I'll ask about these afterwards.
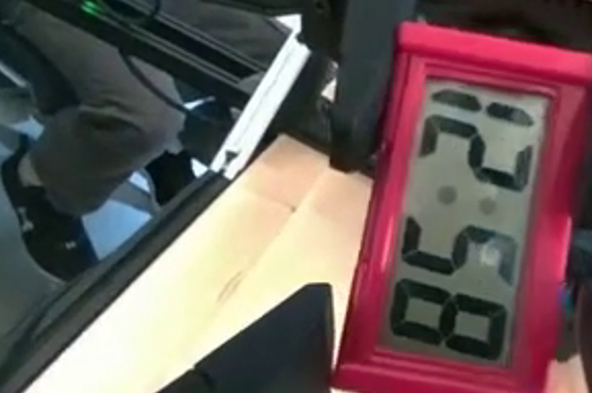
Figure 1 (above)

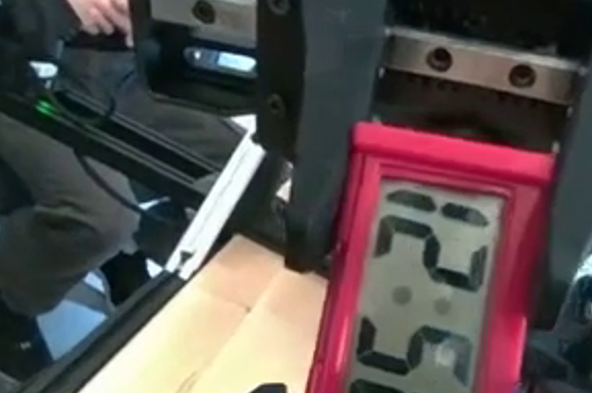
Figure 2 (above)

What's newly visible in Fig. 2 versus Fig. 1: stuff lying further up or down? up
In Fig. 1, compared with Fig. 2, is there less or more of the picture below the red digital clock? more
